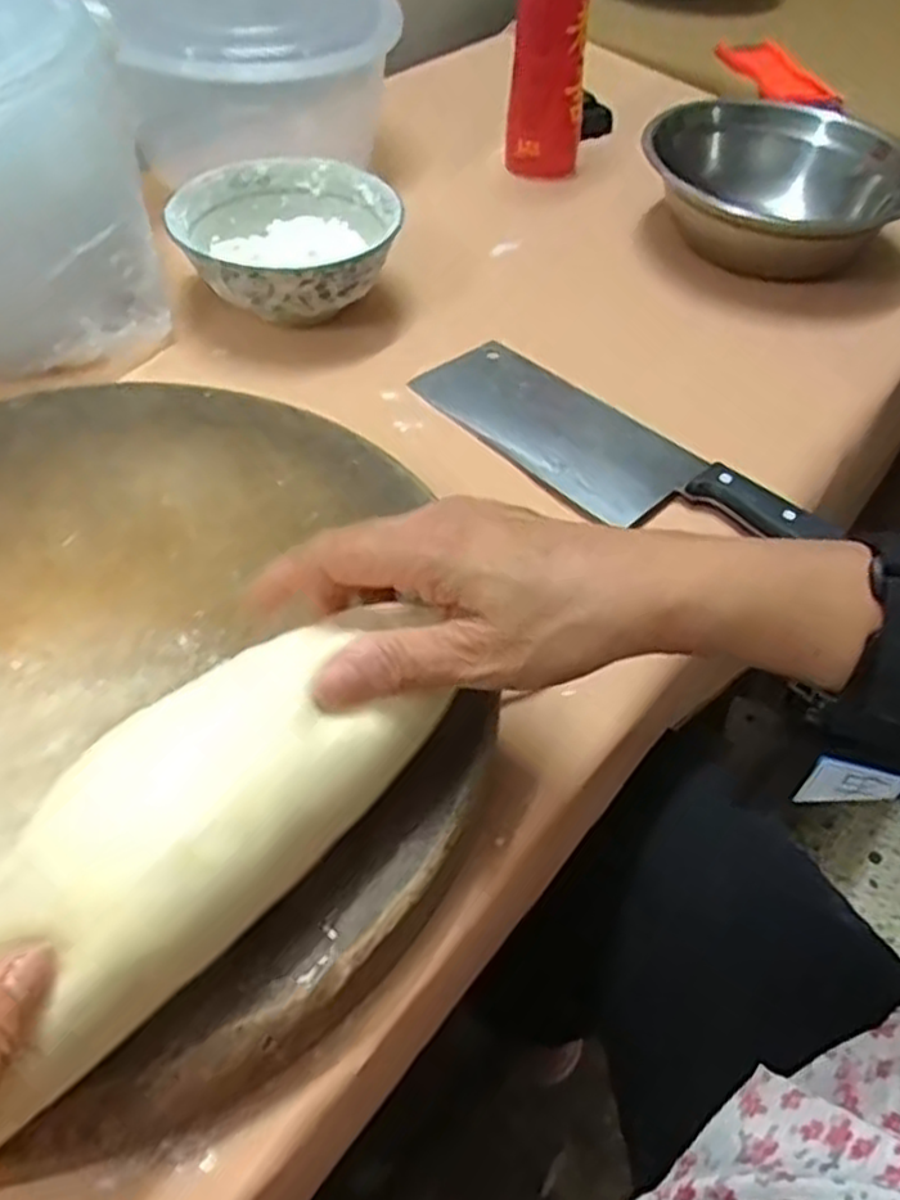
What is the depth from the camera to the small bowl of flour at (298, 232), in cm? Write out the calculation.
Edges: (164, 221), (403, 221)
True size across the line of sight ~ 16.1 cm
Apparent size = 403 - 164 = 239 px
Focal length ~ 890 px
Distance = focal length * true size / apparent size = 890 * 16.1 / 239 = 60.0 cm
